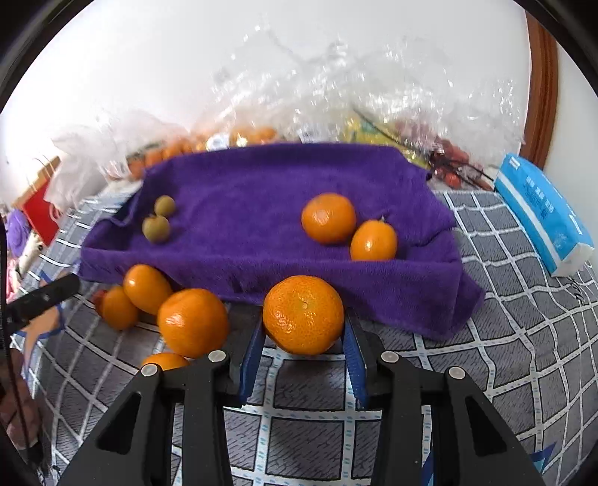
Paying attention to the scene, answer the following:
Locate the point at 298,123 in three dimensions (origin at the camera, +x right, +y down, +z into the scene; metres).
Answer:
(-0.007, -0.197, 0.307)

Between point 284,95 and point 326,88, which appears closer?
point 326,88

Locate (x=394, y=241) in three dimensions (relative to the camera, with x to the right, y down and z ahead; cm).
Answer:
(6.1, -0.9, 14.5)

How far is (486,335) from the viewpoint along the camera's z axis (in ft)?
0.36

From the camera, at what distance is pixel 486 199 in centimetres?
21.0

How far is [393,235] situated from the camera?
0.15 meters

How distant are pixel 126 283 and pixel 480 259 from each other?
0.944 feet

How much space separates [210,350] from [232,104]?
0.38m

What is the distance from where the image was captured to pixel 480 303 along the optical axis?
0.13m

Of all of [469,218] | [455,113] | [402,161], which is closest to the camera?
[469,218]

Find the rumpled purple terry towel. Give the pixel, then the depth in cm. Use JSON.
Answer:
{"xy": [261, 194], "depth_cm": 24.4}

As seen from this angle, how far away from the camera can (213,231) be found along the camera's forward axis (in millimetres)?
205

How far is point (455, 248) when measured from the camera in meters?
0.13

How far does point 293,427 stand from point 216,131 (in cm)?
42.5

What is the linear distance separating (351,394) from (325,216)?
119 mm

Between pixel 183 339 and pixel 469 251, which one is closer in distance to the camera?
pixel 183 339

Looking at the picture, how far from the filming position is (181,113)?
0.38 meters

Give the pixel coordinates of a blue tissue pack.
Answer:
[541,216]

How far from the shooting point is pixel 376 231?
0.15 m
